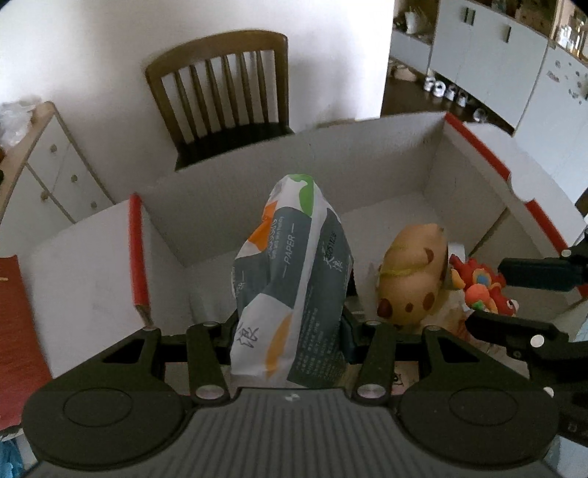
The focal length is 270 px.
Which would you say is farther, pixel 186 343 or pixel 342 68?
pixel 342 68

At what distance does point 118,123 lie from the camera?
0.752 metres

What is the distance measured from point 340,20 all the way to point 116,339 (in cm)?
110.3

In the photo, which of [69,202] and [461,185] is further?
[69,202]

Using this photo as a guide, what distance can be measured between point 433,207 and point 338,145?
0.149 metres

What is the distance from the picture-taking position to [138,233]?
15.2cm

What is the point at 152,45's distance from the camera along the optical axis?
0.600 metres

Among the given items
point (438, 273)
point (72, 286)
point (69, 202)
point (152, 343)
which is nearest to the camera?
point (152, 343)

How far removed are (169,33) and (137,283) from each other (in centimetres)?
85.9

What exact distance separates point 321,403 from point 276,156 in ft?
0.551

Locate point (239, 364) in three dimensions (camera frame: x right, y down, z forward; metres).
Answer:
(-0.017, 0.040, 0.084)

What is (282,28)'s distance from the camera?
0.716 meters

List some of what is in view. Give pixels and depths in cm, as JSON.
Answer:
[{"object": "tissue pack", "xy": [294, 279], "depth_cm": 10.1}, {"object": "tan plush toy", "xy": [412, 272], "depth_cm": 16.7}, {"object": "white box", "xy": [331, 162], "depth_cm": 21.3}, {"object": "wooden chair", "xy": [221, 96], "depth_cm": 83.4}]

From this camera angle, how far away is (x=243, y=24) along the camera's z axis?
66.2 cm

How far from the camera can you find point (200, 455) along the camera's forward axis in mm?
39

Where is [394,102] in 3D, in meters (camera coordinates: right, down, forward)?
(0.801, -1.095, 1.810)

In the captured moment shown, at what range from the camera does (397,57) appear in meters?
2.130

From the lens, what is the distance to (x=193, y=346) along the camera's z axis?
0.267 feet
